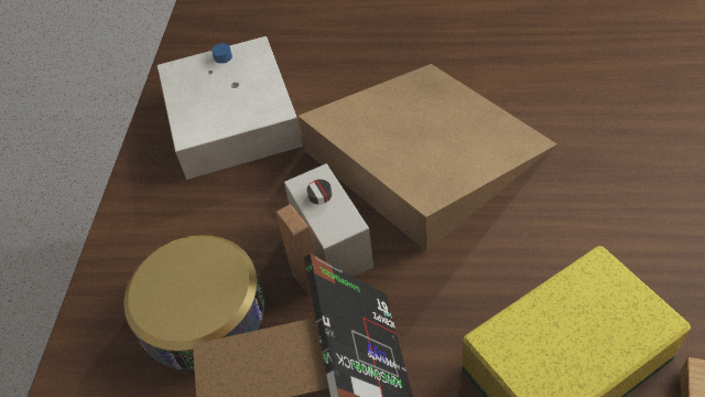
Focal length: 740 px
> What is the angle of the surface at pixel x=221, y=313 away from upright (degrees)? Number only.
90
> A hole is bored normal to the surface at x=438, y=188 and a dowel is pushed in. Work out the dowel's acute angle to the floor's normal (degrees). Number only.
16
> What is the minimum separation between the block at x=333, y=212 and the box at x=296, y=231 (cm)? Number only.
0.6
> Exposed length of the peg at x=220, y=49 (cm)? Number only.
0.8
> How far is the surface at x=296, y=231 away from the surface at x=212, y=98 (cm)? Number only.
18.4
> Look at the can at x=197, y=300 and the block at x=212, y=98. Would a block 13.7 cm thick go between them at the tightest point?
Nope.
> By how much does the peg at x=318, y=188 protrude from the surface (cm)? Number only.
0.7
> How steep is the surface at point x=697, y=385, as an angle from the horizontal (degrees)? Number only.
0
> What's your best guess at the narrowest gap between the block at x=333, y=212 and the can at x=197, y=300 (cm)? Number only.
4.2
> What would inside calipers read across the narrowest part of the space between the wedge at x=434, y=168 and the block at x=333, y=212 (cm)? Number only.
1.8
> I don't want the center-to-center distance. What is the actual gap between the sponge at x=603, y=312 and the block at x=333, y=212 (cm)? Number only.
9.2
